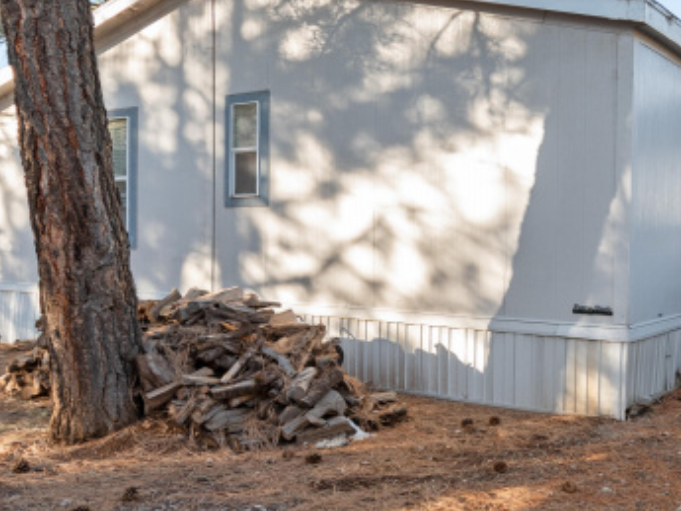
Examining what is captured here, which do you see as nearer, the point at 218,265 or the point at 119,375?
the point at 119,375

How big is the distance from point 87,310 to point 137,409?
0.77 metres

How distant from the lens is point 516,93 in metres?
5.54

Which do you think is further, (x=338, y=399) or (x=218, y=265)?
(x=218, y=265)

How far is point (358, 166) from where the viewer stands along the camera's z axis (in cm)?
647

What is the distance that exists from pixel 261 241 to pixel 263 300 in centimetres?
64

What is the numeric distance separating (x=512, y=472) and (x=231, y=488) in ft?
5.03

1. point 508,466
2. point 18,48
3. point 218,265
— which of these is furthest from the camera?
point 218,265

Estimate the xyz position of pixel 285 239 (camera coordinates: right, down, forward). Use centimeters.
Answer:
(-44, -15, 706)

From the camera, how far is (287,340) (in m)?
5.89

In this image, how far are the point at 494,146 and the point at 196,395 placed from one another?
9.22ft

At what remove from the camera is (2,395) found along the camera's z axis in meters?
6.91

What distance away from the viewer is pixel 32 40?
16.3 ft

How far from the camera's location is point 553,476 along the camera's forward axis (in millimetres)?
4034

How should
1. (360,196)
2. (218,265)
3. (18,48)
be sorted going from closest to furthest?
1. (18,48)
2. (360,196)
3. (218,265)

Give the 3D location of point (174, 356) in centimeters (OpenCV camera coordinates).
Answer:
(-109, 70, 560)

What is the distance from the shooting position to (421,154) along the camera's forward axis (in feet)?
19.9

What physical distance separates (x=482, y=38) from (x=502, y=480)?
344cm

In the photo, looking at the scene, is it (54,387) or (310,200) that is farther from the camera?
(310,200)

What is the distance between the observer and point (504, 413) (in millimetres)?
5619

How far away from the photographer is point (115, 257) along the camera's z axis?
17.1 ft

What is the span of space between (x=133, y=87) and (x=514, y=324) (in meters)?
5.03

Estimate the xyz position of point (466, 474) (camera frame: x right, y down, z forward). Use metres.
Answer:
(0.74, 1.25, 4.17)
